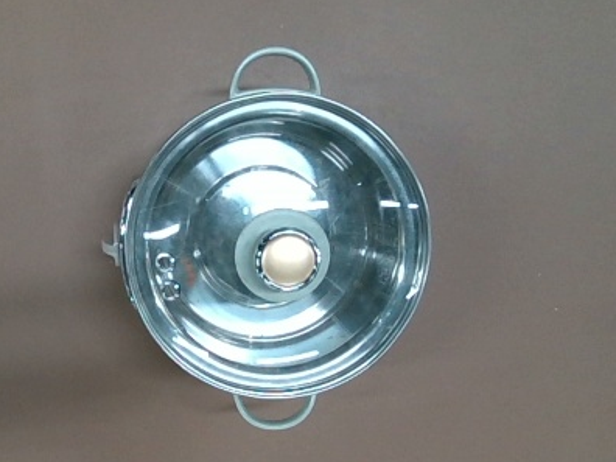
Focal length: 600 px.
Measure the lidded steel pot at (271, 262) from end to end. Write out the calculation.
Actual span ≈ 24.4 cm
Edges: (170, 356), (384, 133)
Apparent span = sqrt((384 - 170)^2 + (356 - 133)^2) = 309 px
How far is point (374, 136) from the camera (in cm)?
47.6
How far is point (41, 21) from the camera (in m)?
0.566
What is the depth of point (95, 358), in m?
0.613
